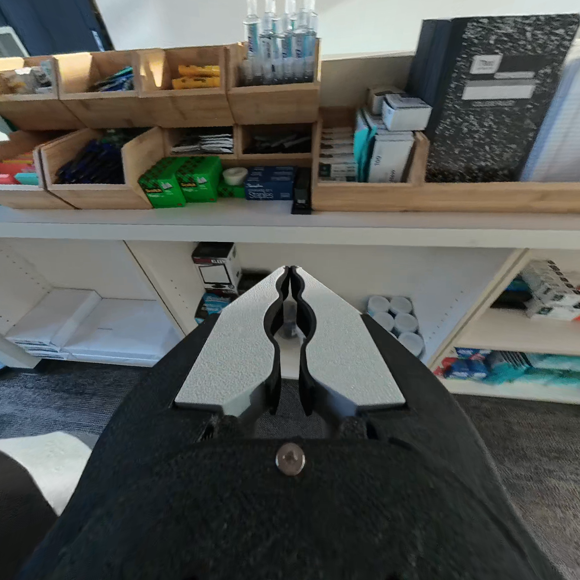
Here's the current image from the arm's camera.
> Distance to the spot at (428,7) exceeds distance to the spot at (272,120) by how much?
Approximately 861 mm.
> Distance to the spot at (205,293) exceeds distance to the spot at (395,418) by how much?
Approximately 901 mm.
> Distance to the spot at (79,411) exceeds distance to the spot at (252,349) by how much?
Approximately 1009 mm.
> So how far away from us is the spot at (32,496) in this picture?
Approximately 231 mm.
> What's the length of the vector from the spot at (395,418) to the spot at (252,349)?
Approximately 45 mm.
